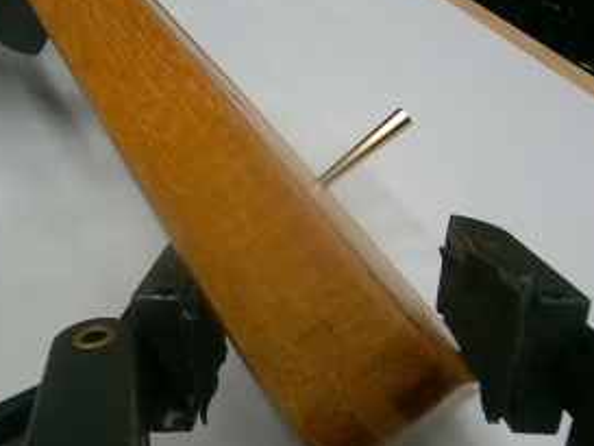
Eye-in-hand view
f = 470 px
- How far is it from the point at (449, 199) over to the point at (277, 366), in inches? Number only.
= 7.4
- How far into the scene is the point at (449, 199), counting from the camera, in inches? Number only.
= 9.1
- How far does the camera sit from the point at (473, 194), in inches? Number only.
= 9.4
- Tell me the distance from the viewpoint to the point at (495, 262). Report lengths in inches. Number only.
= 3.1
